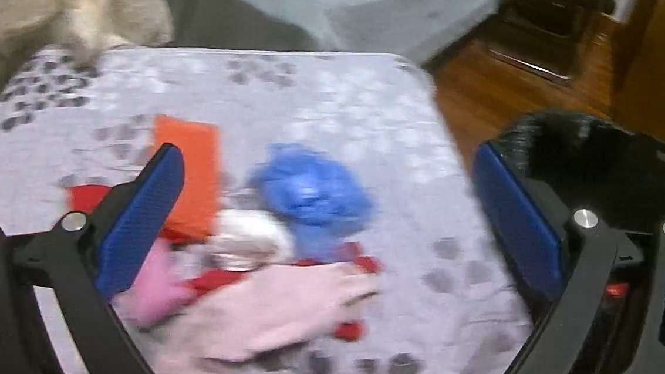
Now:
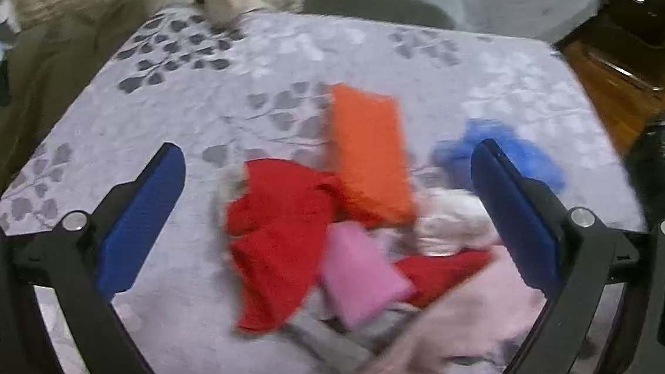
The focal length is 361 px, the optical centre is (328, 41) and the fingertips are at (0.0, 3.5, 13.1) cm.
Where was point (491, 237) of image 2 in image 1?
[284, 255]
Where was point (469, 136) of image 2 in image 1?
[275, 159]
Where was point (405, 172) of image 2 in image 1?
[213, 195]
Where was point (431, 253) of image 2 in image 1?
[229, 267]
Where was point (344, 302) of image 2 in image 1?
[137, 307]
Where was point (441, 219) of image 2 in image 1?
[228, 238]
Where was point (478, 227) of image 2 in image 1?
[265, 246]
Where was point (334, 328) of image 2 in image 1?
[138, 327]
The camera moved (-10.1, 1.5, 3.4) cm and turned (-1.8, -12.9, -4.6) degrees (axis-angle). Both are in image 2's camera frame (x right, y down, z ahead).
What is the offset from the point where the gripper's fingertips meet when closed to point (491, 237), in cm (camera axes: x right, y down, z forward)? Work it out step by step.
In image 1: (284, 255)
Lens distortion: too large to triangulate
Depth ~ 19.5 cm
Right of the camera ~ 10.8 cm
Down from the camera ~ 13.0 cm
Offset = (right, down, depth) - fingertips = (10.8, 13.0, 19.5) - (0.0, 3.5, 13.1) = (10.8, 9.5, 6.4) cm
Between the fingers? no
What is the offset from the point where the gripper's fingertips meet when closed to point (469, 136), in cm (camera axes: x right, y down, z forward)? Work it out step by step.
In image 1: (275, 159)
Lens distortion: too large to triangulate
Depth ~ 26.3 cm
Right of the camera ~ 11.2 cm
Down from the camera ~ 7.5 cm
Offset = (right, down, depth) - fingertips = (11.2, 7.5, 26.3) - (0.0, 3.5, 13.1) = (11.2, 4.0, 13.2) cm
Between the fingers? no
